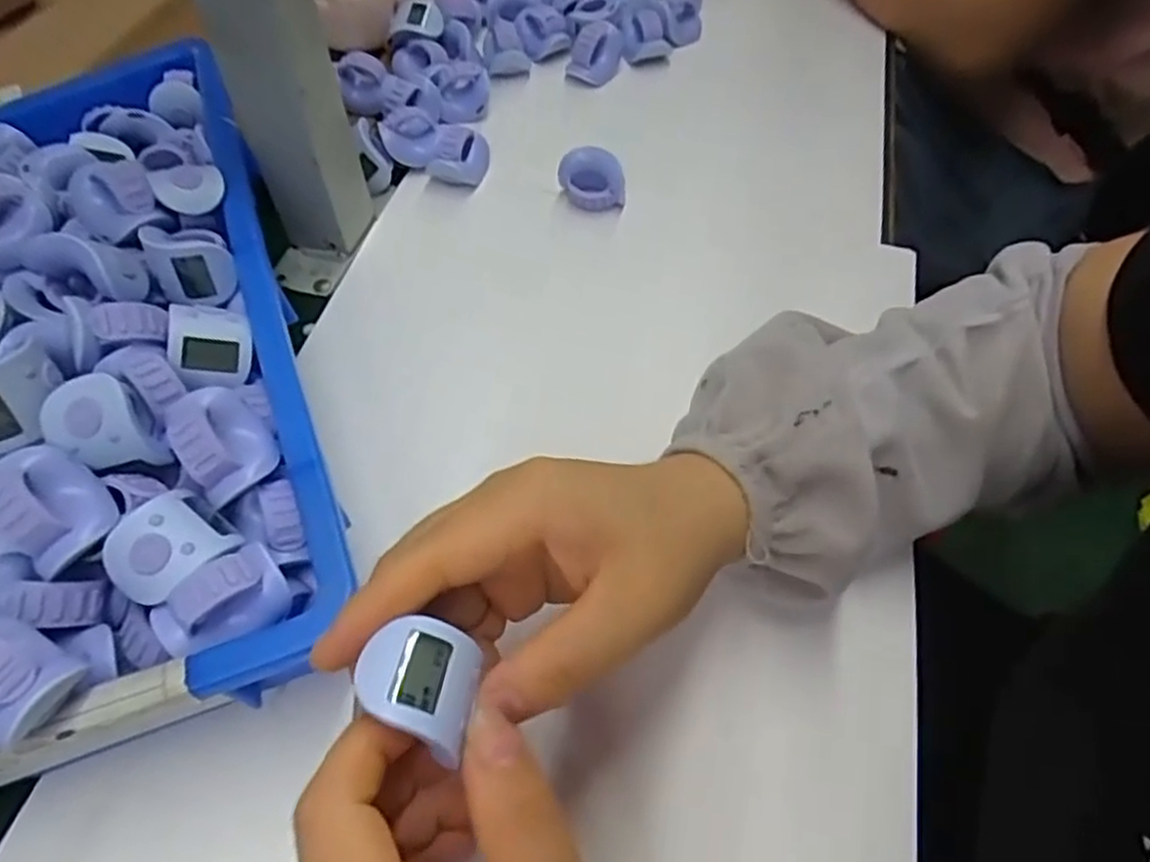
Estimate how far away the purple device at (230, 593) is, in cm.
25.3
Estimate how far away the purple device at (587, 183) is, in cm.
45.0
